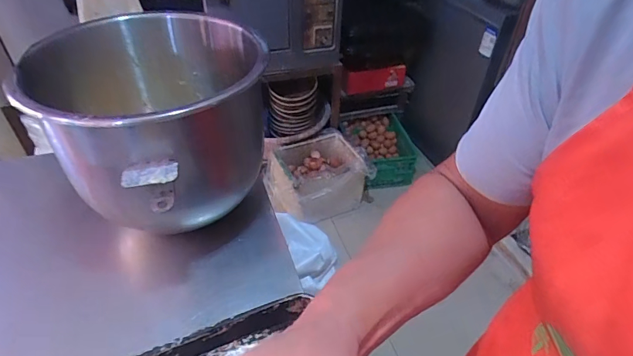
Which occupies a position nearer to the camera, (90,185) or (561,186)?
(561,186)

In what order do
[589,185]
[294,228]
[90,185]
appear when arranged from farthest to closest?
[294,228], [90,185], [589,185]

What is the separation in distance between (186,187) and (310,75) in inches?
48.85

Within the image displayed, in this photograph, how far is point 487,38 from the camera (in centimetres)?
167.3

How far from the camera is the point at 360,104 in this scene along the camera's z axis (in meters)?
2.130

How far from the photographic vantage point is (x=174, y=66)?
29.77 inches

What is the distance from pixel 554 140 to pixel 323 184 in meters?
1.368

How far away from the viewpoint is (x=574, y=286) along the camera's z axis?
249mm

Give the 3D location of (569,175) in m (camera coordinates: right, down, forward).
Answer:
(0.164, -0.001, 0.257)

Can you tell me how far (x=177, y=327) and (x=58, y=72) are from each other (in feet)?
1.533

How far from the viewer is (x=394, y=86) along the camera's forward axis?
213.1 cm

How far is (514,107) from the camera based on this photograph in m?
0.308

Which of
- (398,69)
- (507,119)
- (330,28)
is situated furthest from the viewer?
(398,69)

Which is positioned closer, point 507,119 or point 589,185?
point 589,185

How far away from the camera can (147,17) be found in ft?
2.302

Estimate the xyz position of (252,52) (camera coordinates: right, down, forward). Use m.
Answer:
(-0.112, -0.220, 0.702)

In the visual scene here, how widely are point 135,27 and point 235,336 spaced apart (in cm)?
53.6

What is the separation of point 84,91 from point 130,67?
0.095 m

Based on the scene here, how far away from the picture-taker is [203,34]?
70.3 centimetres

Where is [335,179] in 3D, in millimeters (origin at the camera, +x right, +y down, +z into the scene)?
(79, 6, 1644)

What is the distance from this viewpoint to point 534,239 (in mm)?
294

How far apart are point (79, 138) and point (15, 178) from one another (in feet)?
1.555

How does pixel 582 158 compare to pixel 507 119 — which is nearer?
pixel 582 158
